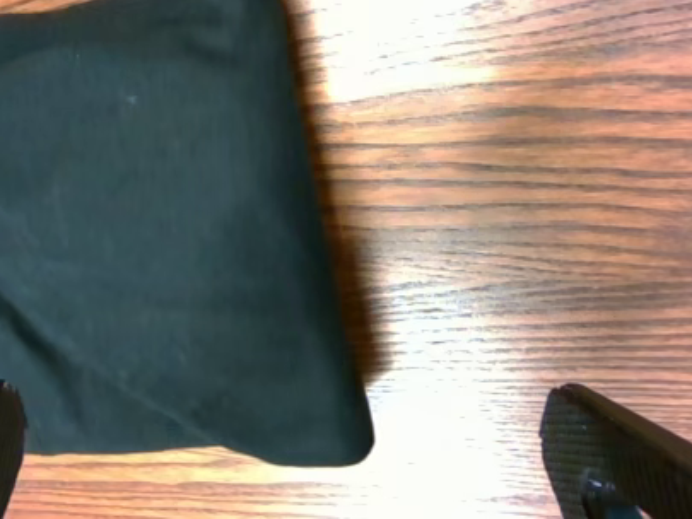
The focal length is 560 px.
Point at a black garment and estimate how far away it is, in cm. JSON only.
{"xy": [31, 219], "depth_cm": 21.8}
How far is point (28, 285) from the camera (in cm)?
23.1
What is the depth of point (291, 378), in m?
0.202
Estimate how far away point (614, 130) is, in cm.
16.0
